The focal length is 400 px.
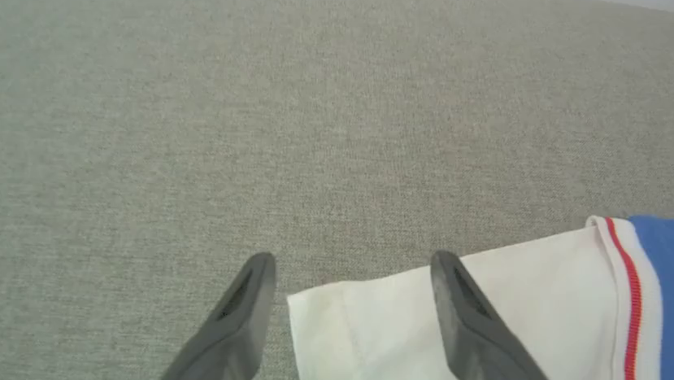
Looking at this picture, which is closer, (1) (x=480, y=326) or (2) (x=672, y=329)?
(1) (x=480, y=326)

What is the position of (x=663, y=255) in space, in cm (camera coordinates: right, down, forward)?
(13.3, 2.7, 15.1)

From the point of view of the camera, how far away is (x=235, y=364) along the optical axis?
7.6cm

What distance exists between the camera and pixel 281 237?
16.1 centimetres

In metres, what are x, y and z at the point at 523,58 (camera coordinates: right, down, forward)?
(0.116, -0.083, 0.245)

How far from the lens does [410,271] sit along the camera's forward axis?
0.499 feet

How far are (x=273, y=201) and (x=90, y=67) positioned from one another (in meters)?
0.137

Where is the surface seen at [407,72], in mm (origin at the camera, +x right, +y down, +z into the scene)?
(40, -66, 228)

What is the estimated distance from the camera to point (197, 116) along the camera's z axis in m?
0.201

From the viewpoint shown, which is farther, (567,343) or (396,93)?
(396,93)

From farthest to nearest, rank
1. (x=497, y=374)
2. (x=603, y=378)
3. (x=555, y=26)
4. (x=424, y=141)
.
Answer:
(x=555, y=26)
(x=424, y=141)
(x=603, y=378)
(x=497, y=374)

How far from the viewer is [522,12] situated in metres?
0.288

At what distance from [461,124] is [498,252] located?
7.4 centimetres

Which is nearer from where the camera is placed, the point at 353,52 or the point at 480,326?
the point at 480,326

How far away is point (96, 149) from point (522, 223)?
19.2 cm

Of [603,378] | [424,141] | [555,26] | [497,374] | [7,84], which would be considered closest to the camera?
[497,374]

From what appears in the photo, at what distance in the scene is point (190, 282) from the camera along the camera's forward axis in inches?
5.94

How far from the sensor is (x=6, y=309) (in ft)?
0.481

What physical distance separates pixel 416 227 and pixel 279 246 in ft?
0.185

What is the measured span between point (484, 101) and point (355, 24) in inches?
3.90

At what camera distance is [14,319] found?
145 millimetres

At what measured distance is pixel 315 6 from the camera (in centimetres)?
27.3

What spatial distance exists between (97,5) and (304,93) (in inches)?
6.29
